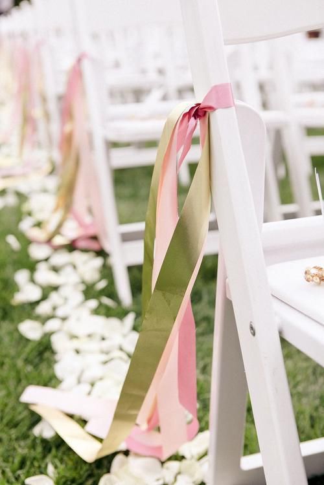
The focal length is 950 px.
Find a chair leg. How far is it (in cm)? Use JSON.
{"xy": [114, 233], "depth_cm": 252.7}
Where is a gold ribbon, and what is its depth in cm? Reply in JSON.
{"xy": [152, 305], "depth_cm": 134.4}
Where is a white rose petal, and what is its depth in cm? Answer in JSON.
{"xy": [69, 366], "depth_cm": 205.1}
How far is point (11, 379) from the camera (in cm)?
204.5
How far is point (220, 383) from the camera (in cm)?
145.4
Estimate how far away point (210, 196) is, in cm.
129.9
